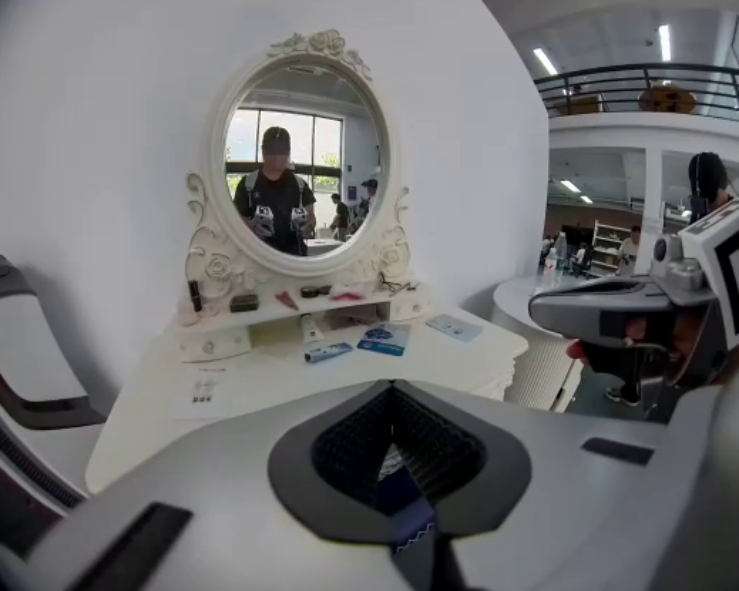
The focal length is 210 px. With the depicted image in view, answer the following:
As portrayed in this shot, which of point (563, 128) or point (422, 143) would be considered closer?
point (422, 143)

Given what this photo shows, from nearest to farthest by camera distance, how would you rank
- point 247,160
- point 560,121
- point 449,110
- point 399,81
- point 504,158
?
point 247,160 → point 399,81 → point 449,110 → point 504,158 → point 560,121

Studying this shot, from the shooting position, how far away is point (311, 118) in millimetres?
462

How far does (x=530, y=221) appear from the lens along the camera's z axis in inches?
46.11

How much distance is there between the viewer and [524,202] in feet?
3.518

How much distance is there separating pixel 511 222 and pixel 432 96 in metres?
0.834

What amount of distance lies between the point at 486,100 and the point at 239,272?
4.050ft

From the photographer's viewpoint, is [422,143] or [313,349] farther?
[422,143]

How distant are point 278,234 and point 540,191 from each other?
169.7cm

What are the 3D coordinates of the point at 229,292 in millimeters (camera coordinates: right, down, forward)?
(-360, -3, 507)

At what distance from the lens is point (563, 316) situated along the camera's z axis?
11.6cm

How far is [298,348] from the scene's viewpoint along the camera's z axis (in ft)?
1.659

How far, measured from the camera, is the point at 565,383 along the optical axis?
64.1 cm

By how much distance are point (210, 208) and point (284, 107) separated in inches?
12.46

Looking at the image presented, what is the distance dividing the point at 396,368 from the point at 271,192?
522 mm

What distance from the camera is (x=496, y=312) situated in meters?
0.814

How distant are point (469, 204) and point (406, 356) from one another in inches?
28.41

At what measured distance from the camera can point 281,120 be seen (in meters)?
0.432

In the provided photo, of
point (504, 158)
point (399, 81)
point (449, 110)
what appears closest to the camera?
point (399, 81)

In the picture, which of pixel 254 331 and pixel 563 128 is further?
pixel 563 128

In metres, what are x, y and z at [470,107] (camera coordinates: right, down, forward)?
(0.420, -0.806, 0.659)

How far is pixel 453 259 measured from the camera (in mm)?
871

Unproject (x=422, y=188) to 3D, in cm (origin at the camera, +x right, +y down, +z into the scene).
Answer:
(18.1, -37.4, 67.8)
